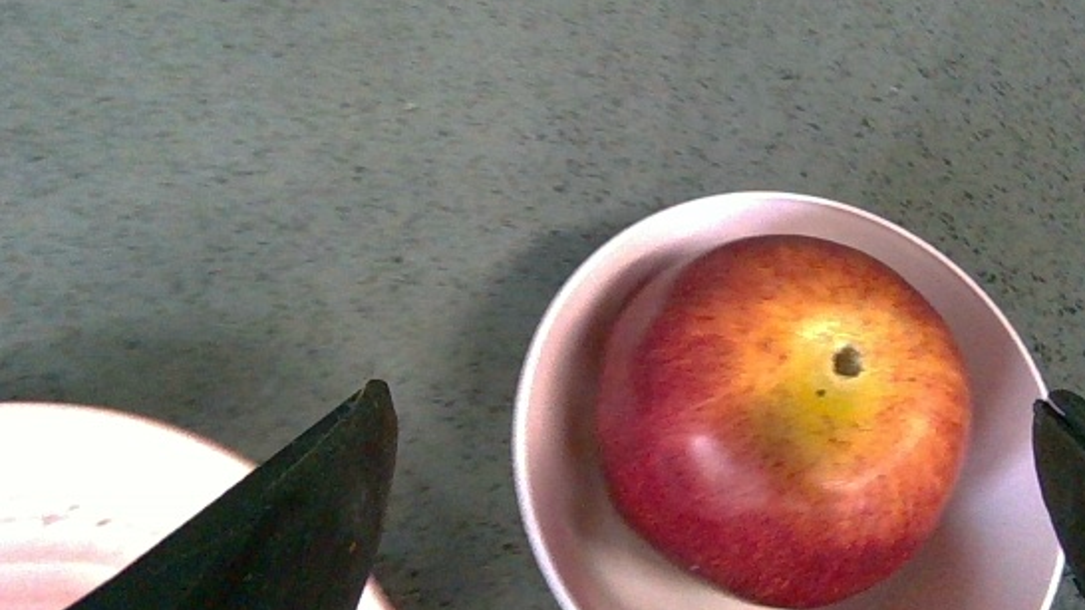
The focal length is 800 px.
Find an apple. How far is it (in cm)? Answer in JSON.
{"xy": [783, 400], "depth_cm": 14.7}
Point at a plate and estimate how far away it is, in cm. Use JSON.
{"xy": [100, 483], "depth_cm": 18.2}
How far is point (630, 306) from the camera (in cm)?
18.5
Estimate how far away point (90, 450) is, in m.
0.179
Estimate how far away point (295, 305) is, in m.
0.226
